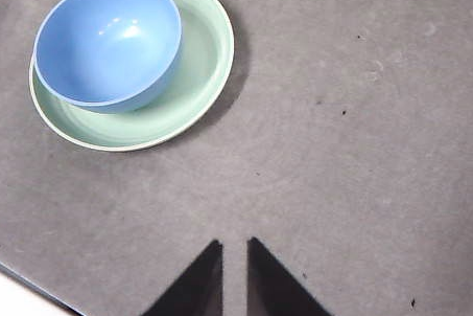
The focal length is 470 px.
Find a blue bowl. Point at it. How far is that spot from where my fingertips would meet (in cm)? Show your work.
Where the fingertips would meet: at (236, 255), depth ≈ 12.3 cm
Blue bowl: at (107, 44), depth ≈ 47.2 cm
Ahead = object depth - fingertip depth = 47.2 - 12.3 = 34.9 cm
Right of the fingertips ≈ -12.7 cm
Down from the fingertips ≈ -12.7 cm
Total distance = √(ahead² + right² + down²) = √(34.9² + (-12.7)² + (-12.7)²) = 39.3 cm
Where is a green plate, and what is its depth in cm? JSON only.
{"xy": [207, 46], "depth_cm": 45.7}
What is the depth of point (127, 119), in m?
0.44
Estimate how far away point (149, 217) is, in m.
0.41
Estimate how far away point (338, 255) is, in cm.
37.4
